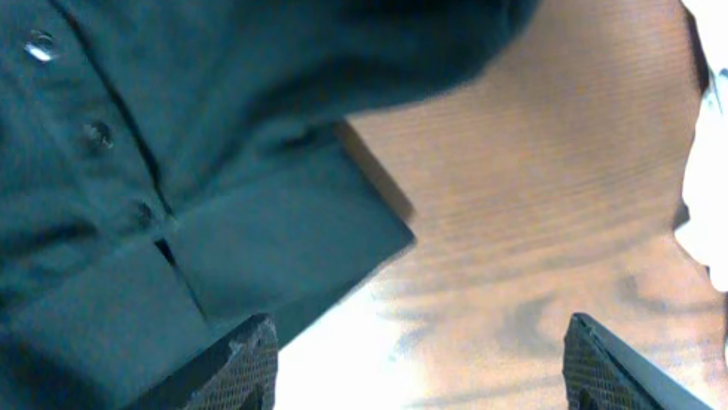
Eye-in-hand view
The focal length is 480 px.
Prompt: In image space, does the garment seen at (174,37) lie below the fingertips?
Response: no

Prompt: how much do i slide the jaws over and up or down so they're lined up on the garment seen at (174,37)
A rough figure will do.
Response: left by 11 cm, then up by 4 cm

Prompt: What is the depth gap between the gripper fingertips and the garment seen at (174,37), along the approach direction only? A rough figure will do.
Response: 16 cm

